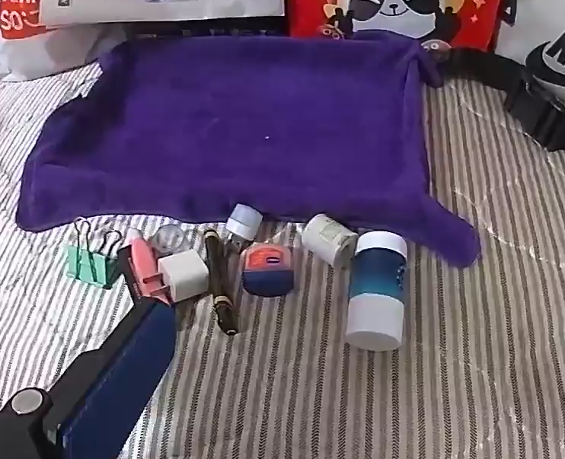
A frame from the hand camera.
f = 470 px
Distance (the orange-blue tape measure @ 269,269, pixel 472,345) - 148 mm
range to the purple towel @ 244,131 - 431 mm
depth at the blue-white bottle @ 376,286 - 293 mm
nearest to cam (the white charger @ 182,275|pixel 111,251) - the white charger @ 182,275
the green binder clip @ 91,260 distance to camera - 350 mm
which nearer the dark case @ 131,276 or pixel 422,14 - the dark case @ 131,276
